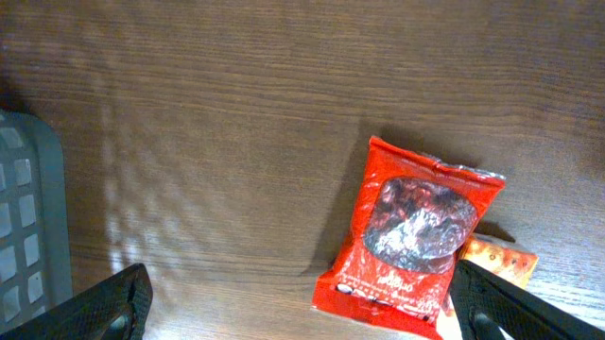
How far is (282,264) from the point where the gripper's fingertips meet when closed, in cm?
21.7

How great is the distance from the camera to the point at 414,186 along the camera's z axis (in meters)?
0.249

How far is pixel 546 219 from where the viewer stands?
26.8 cm

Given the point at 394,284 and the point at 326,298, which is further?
the point at 326,298

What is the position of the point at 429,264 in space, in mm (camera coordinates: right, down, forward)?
(104, 78, 253)

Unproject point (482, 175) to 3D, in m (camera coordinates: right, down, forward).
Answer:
(0.144, 0.004, 0.246)

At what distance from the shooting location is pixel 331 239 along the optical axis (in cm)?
29.3

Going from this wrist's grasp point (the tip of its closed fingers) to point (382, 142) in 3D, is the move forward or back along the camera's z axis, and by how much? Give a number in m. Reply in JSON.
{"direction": "forward", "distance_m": 0.160}

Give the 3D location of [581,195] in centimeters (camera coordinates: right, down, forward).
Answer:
(23.9, 2.2, 26.2)

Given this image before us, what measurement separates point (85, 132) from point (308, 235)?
24.1cm

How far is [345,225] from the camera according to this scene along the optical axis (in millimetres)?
289

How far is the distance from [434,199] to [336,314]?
0.135 meters

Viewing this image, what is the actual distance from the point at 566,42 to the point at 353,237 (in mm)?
232

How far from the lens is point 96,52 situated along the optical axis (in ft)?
0.928

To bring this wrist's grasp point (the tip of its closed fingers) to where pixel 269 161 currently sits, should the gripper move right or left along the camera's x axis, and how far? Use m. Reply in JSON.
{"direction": "left", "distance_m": 0.031}

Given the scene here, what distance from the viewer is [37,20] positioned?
283 mm

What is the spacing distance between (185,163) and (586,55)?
0.352 meters

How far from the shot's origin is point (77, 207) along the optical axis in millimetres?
315

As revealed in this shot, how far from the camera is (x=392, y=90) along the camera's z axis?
26.2 centimetres

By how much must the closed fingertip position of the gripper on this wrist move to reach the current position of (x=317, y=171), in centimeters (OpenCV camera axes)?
(1.3, -3.3, 18.7)

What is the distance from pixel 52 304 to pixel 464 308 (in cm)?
37.4

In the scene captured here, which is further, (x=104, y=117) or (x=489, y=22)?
(x=104, y=117)

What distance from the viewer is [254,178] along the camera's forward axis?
0.289 m

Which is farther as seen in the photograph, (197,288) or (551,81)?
(197,288)

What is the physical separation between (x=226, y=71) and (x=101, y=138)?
0.470 ft
